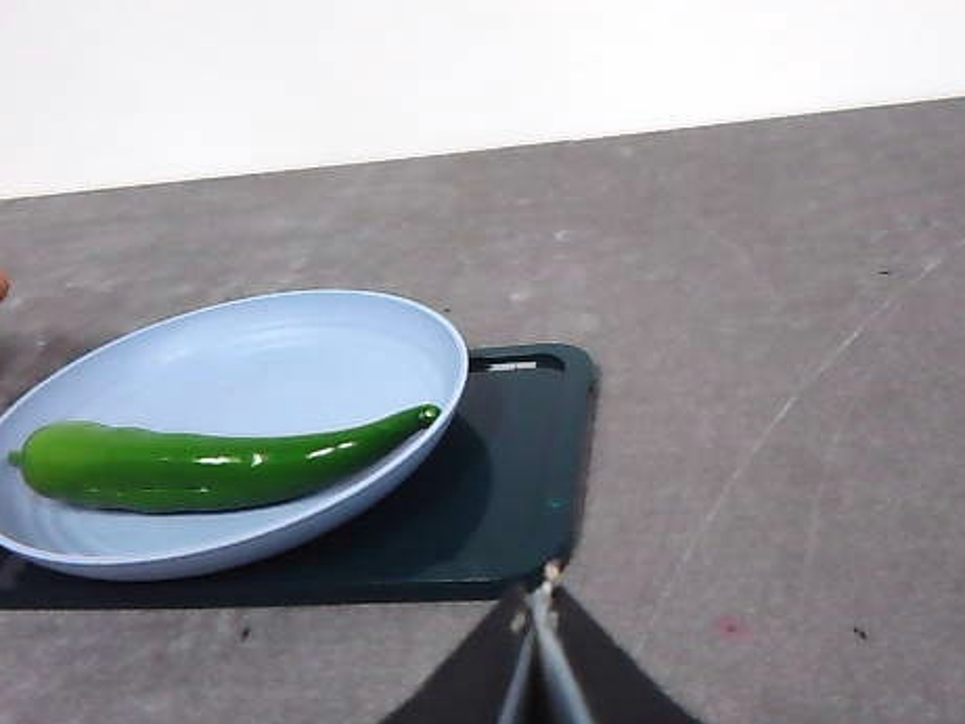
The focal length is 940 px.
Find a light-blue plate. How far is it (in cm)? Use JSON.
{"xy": [294, 363], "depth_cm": 44.3}
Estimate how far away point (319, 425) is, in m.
0.40
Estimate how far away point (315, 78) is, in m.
0.72
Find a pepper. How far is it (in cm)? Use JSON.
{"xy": [88, 463], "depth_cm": 35.5}
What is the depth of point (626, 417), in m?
0.39
